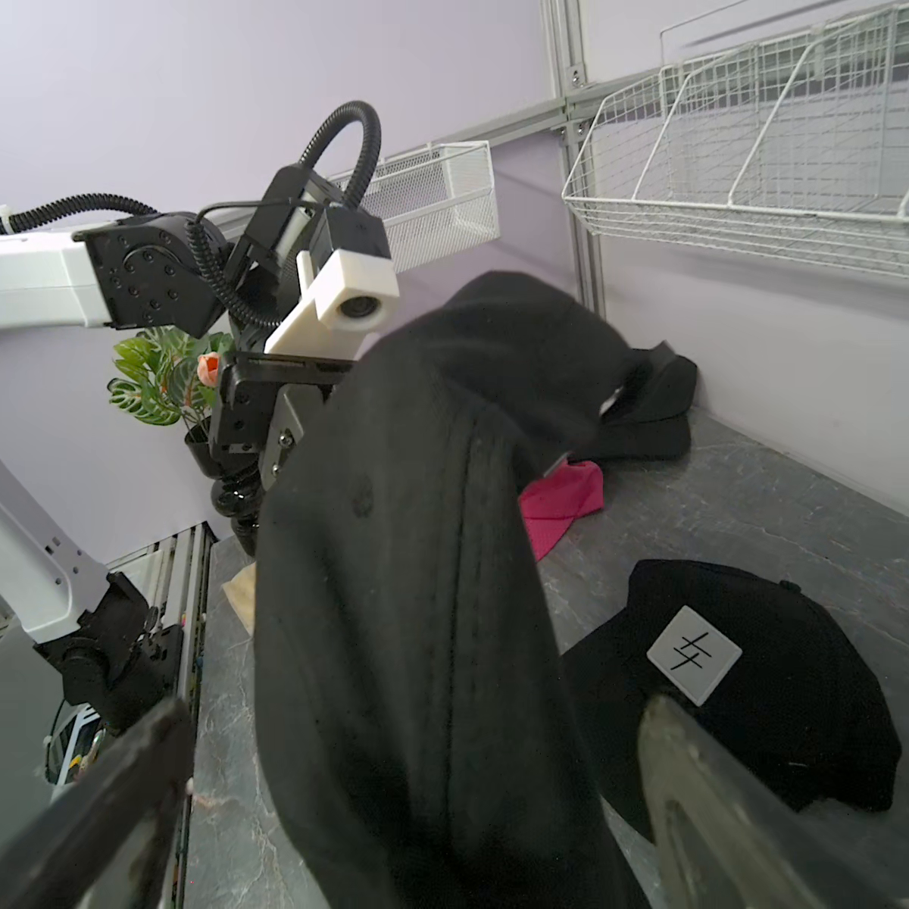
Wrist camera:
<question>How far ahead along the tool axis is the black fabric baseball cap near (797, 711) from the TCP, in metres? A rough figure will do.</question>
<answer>Roughly 0.16 metres ahead of the tips.</answer>
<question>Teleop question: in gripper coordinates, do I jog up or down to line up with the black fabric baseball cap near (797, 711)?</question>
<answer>Shift down.</answer>
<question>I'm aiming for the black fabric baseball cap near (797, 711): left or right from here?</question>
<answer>Right, as far as I can tell.</answer>
